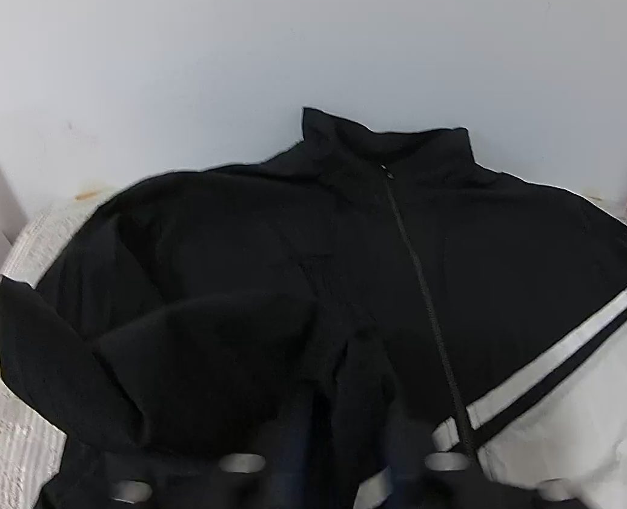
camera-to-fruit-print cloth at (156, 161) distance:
no fruit-print cloth in this image
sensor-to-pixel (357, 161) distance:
0.375 m
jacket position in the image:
(469, 270)
